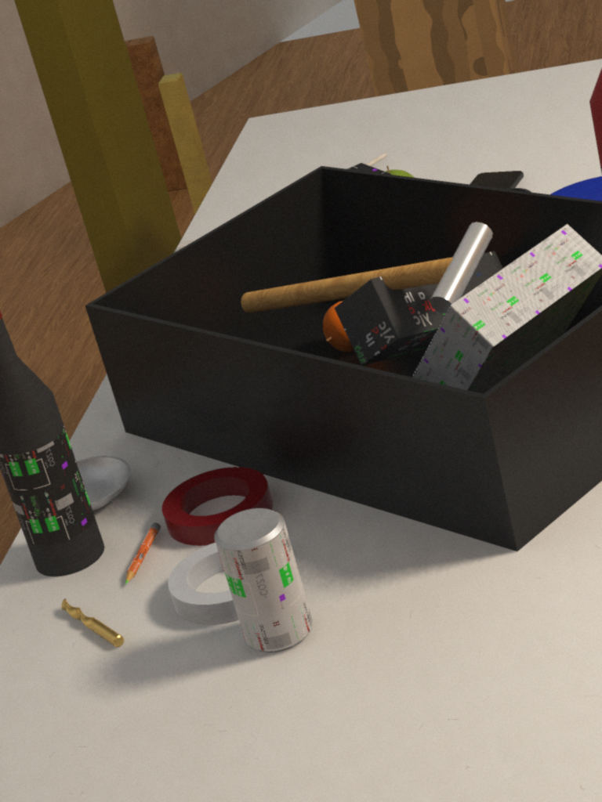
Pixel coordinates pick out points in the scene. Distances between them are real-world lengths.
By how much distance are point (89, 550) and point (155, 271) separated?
1.291ft

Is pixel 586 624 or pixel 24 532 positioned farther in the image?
pixel 24 532

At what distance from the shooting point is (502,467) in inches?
67.09

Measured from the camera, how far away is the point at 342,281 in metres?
2.03

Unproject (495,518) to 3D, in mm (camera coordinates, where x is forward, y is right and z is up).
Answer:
(1742, 186, -112)

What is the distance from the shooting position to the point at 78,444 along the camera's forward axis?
2164 mm

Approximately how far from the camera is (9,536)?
3891 mm

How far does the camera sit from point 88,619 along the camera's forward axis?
1801 millimetres

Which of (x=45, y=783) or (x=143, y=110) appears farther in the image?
(x=143, y=110)

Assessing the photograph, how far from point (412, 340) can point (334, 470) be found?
0.655 feet

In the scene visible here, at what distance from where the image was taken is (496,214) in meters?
2.12

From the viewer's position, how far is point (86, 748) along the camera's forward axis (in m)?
1.63

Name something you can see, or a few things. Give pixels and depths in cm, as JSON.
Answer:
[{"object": "can", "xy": [263, 579], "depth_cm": 165.0}]

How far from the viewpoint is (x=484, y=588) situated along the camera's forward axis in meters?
1.70

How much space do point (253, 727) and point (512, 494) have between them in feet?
1.10

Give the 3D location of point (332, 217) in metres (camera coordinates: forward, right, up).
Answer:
(2.331, 0.041, 0.235)

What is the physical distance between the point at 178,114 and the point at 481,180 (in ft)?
6.07
